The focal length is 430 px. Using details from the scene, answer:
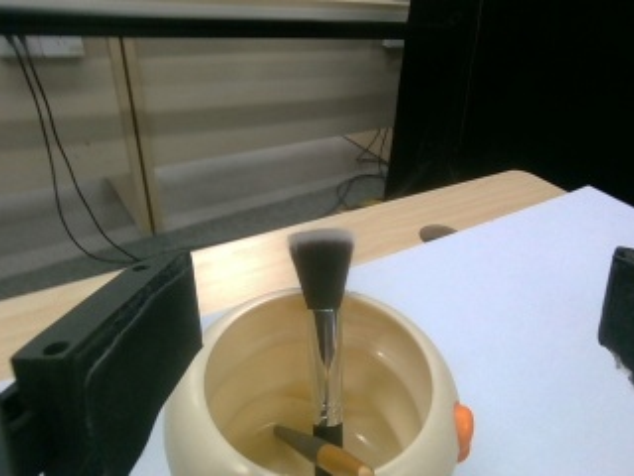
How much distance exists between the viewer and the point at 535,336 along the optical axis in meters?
0.303

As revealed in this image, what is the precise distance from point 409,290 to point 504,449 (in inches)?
5.30

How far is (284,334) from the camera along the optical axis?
7.39 inches

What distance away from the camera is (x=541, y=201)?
0.525 m

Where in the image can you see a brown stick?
[327, 459]

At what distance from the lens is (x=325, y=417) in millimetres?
163

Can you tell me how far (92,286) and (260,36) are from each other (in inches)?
30.29

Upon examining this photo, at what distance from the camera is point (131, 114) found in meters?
1.259

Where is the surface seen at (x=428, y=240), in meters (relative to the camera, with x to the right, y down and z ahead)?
(0.115, 0.003, 0.433)

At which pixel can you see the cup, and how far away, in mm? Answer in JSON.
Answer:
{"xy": [234, 397], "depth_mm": 176}

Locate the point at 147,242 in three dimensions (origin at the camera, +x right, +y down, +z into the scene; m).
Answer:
(-0.576, 0.017, 1.528)

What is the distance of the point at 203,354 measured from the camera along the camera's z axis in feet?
0.487

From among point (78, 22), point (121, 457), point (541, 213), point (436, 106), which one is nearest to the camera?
point (121, 457)

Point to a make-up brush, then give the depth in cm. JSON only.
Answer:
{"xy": [321, 268], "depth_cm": 16.2}

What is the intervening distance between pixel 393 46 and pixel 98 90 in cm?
108.8

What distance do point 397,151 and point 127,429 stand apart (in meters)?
1.451

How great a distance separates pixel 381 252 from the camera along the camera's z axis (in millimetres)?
410

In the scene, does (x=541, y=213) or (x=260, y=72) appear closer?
(x=541, y=213)

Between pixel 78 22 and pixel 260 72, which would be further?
pixel 260 72

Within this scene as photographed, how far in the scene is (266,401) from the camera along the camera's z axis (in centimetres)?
19.4
